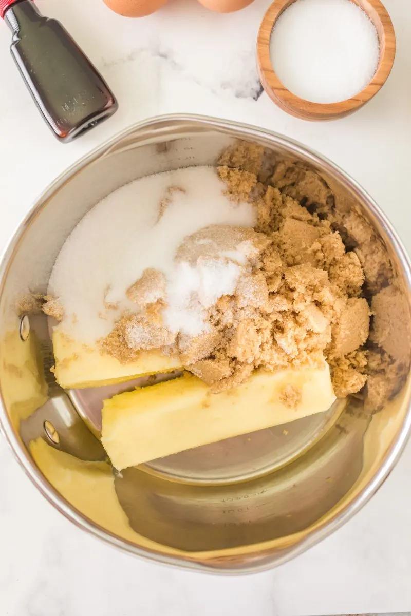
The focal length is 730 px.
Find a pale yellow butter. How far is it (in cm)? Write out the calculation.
Pixel: (205, 411)
Opposite edges: (101, 435), (331, 385)
Size in the image = √((331 − 101)² + (435 − 385)²) = 235 px
Physical size ≈ 11.7 cm
Depth = focal length × physical size ÷ size in the image = 730 × 11.7 ÷ 235 = 36.3 cm
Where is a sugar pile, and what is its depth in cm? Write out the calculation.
Pixel: (144, 246)
Opposite edges: (62, 305), (249, 204)
Size in the image = √((249 − 62)² + (305 − 204)²) = 213 px
Physical size ≈ 10.9 cm
Depth = focal length × physical size ÷ size in the image = 730 × 10.9 ÷ 213 = 37.4 cm
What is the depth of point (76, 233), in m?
0.376
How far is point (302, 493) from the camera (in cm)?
37.4
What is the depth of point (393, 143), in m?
0.386
